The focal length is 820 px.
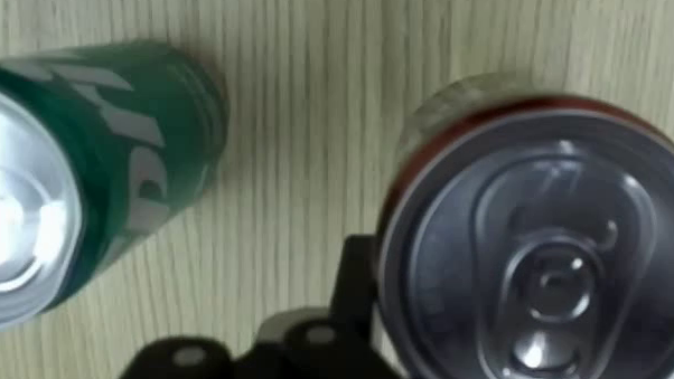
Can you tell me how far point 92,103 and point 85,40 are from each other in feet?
0.320

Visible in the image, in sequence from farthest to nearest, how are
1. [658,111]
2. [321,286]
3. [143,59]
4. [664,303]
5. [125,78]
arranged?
[321,286] → [658,111] → [143,59] → [125,78] → [664,303]

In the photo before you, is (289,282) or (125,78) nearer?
(125,78)

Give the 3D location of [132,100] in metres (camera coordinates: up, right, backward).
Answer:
(0.021, -0.049, -0.199)

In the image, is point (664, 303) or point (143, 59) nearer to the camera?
point (664, 303)

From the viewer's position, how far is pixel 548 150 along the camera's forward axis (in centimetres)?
12.7

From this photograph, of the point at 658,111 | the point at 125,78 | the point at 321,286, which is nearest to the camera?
the point at 125,78

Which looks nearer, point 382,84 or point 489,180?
point 489,180

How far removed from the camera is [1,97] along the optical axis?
0.537 ft

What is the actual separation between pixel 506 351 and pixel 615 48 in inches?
5.81

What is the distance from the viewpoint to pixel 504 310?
132 mm

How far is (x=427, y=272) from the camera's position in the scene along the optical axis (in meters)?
0.133

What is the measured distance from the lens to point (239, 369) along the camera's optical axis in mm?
121

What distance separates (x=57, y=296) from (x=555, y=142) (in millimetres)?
107

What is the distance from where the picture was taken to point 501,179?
0.129m

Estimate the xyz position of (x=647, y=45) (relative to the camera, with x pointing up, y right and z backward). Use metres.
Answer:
(0.044, 0.095, -0.248)

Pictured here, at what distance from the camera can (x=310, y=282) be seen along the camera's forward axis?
280mm

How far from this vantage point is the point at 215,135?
0.818 feet

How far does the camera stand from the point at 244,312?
0.285 meters

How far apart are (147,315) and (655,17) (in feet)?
0.639

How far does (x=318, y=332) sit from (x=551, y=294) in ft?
0.125

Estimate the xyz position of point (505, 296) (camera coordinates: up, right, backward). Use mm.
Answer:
(-17, 27, -132)

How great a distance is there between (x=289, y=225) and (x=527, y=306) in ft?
0.498
